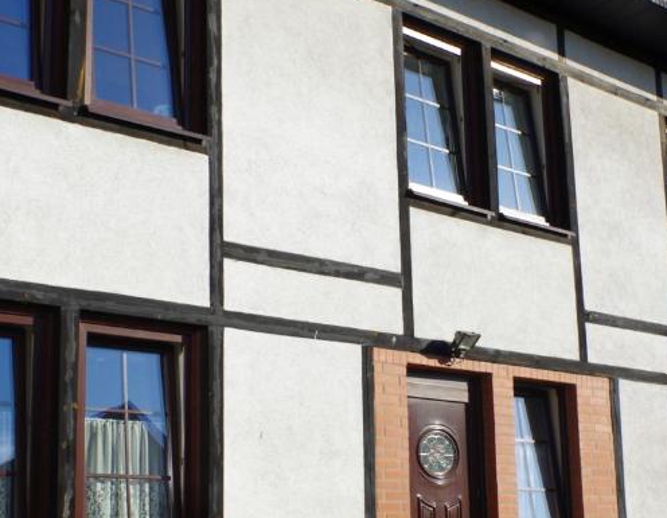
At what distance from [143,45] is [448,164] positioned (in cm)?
299

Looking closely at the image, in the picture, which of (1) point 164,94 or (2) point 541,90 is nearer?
(1) point 164,94

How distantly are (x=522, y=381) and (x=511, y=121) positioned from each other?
2.35 m

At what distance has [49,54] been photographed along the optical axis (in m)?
7.77

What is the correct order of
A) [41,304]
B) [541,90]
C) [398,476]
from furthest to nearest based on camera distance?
1. [541,90]
2. [398,476]
3. [41,304]

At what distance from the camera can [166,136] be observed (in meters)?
8.07

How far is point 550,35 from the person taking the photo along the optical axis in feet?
37.5

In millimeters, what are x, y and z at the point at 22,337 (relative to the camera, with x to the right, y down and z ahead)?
(-1808, 453, 7272)

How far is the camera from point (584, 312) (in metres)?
10.9

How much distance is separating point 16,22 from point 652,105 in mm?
6860

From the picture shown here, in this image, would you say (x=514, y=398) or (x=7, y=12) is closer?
(x=7, y=12)

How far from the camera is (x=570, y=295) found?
10.8 m

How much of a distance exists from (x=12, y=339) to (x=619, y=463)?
5.72 meters

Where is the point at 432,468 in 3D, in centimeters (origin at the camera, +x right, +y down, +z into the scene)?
(74, 157, 945)

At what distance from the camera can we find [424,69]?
10477mm

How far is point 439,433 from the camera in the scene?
9579mm

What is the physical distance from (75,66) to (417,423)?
3.70 metres

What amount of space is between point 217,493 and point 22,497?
4.10 ft

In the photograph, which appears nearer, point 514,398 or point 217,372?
point 217,372

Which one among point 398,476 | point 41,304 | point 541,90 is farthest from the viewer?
point 541,90

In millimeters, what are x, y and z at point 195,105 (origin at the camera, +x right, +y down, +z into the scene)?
(-918, -1018, 8400)

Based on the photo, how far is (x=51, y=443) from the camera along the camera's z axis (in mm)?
7163

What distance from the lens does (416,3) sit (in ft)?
33.4
